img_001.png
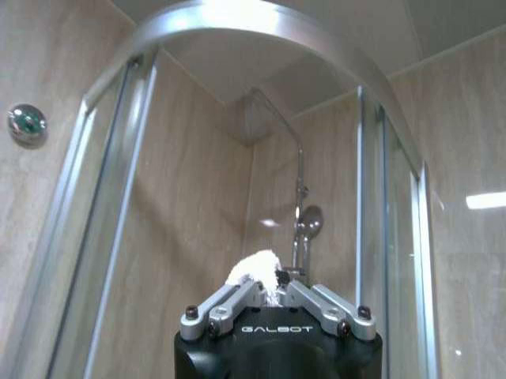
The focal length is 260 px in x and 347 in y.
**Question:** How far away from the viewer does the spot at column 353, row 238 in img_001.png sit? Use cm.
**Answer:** about 101.6 centimeters

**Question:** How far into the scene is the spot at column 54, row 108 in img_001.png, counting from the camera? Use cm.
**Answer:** about 84.8 centimeters

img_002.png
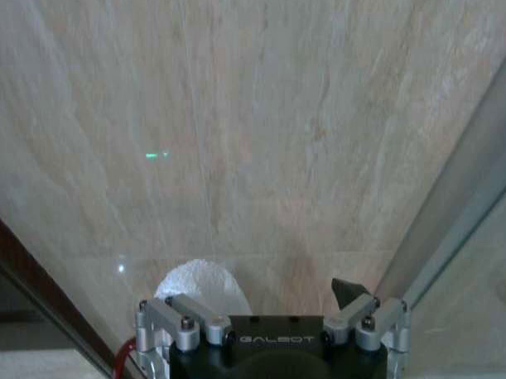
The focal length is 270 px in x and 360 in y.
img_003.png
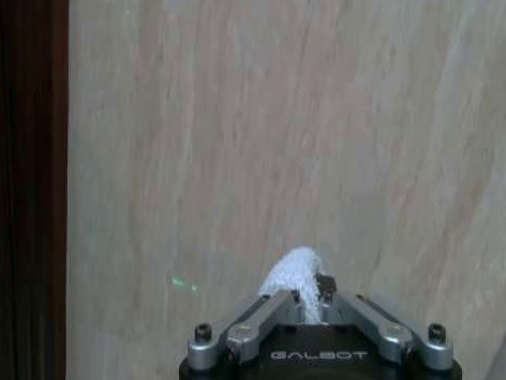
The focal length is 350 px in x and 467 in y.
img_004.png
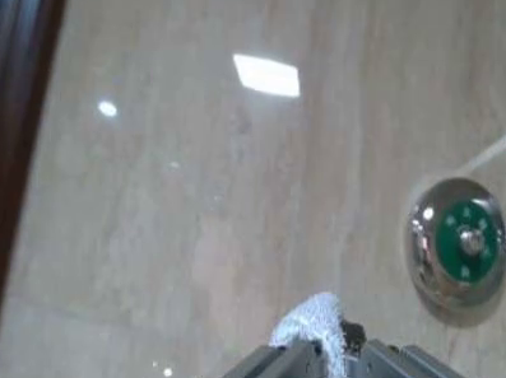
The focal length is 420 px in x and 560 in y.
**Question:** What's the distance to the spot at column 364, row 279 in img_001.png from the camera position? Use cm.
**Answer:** about 54.3 centimeters

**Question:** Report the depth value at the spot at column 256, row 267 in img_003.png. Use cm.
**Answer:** about 37.1 centimeters

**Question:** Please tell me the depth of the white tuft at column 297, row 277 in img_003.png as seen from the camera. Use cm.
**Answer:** about 18.4 centimeters

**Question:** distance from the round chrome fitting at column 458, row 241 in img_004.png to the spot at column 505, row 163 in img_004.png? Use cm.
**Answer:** about 9.2 centimeters

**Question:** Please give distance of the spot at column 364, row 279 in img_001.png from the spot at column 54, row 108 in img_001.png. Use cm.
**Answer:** about 101.3 centimeters

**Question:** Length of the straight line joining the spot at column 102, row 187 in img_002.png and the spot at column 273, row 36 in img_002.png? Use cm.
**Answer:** about 25.1 centimeters

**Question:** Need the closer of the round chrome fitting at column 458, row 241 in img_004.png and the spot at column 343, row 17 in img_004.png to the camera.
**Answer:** the round chrome fitting at column 458, row 241 in img_004.png

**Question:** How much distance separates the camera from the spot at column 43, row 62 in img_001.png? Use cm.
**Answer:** about 83.6 centimeters

